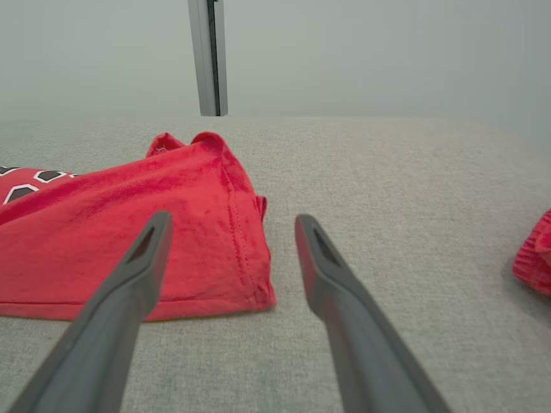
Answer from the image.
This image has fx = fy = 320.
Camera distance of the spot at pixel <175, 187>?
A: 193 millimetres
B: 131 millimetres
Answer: A
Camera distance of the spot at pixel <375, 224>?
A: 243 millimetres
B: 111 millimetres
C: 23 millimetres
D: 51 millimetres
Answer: A
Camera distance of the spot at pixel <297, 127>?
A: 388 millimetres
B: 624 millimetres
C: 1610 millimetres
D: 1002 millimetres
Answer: A
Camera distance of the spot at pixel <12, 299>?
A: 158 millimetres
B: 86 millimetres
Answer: A
